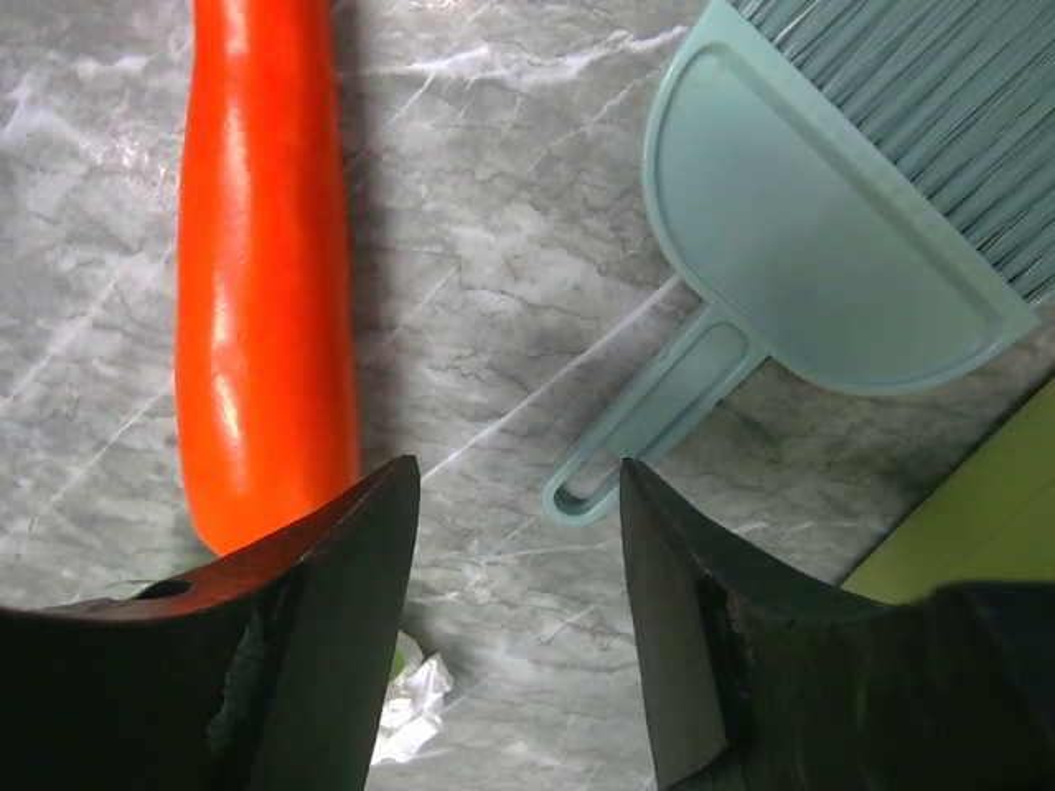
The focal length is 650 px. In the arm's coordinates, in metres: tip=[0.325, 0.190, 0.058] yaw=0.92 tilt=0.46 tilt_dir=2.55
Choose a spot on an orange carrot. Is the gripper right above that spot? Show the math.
Orange carrot: pixel (266, 366)
Spot straight below the gripper: (527, 392)
Offset right in the image ≈ -0.059 m
Offset up in the image ≈ 0.022 m
Image right, in the arm's axes = (cos(yaw), sin(yaw)) = (cos(0.92), sin(0.92)) = (0.606, 0.796)
Image up, in the arm's axes = (-sin(yaw), cos(yaw)) = (-0.796, 0.606)
Move = offset right × image right + offset up × image up = -0.059 × (0.606, 0.796) + 0.022 × (-0.796, 0.606) = (-0.053, -0.034) m
New position = tip + move = (0.325, 0.190) + (-0.053, -0.034) = (0.272, 0.156) m
Length of the move = √((-0.053)² + (-0.034)²) = 0.063 m
Lined up (within 0.02 m)? 0.063 ≥ 0.02, so no
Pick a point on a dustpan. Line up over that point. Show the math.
Dustpan: pixel (829, 271)
Spot straight below the gripper: (527, 392)
Offset right in the image ≈ 0.081 m
Offset up in the image ≈ 0.037 m
Image right, in the arm's axes = (cos(yaw), sin(yaw)) = (cos(0.92), sin(0.92)) = (0.606, 0.796)
Image up, in the arm's axes = (-sin(yaw), cos(yaw)) = (-0.796, 0.606)
Move = offset right × image right + offset up × image up = 0.081 × (0.606, 0.796) + 0.037 × (-0.796, 0.606) = (0.020, 0.087) m
New position = tip + move = (0.325, 0.190) + (0.020, 0.087) = (0.345, 0.277) m
Length of the move = √(0.020² + 0.087²) = 0.089 m
Lined up to begin with (within 0.02 m)? 0.089 ≥ 0.02, so no
